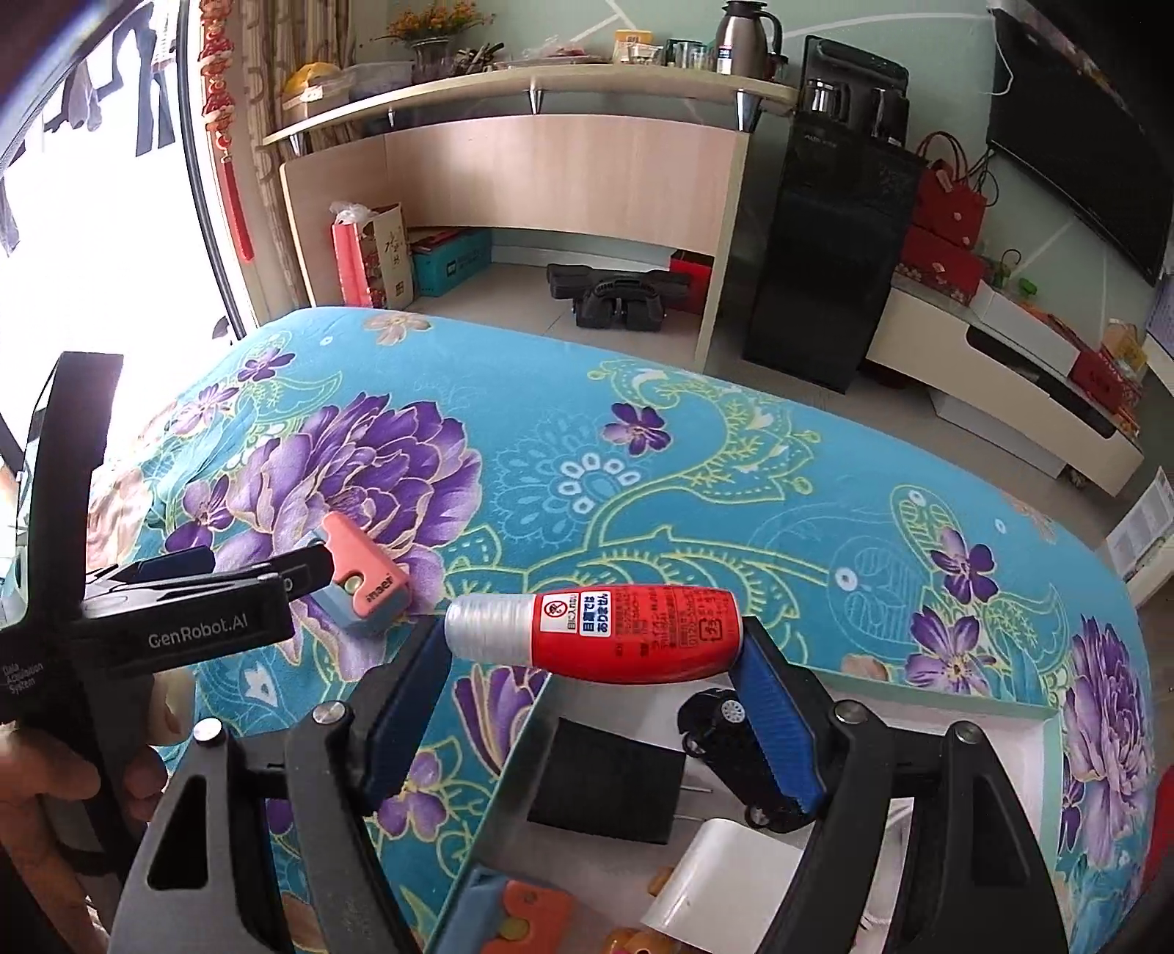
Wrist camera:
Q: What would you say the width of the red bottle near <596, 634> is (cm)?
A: 2.3
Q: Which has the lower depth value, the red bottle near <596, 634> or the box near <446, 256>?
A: red bottle
